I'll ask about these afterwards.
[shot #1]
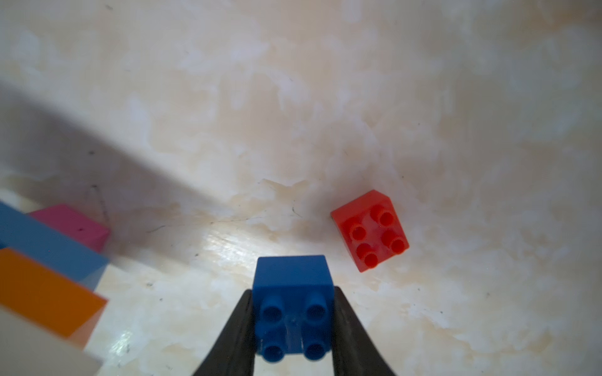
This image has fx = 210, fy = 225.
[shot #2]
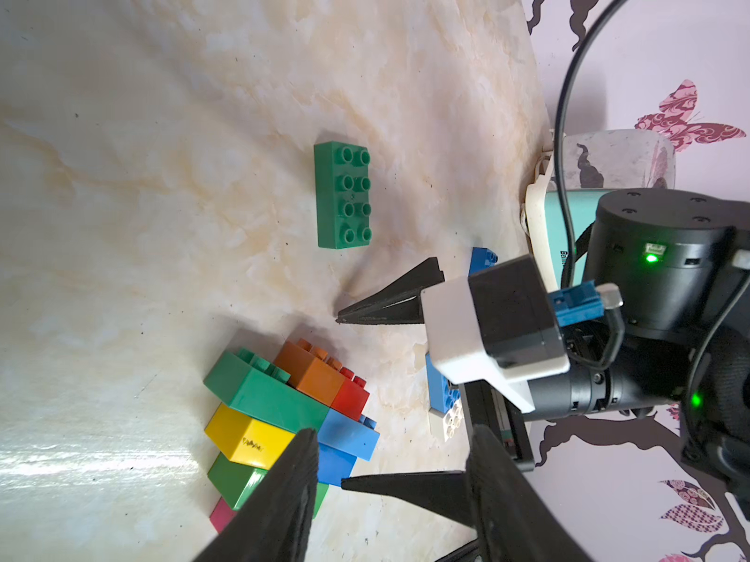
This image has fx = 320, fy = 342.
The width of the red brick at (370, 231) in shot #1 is 31 mm.
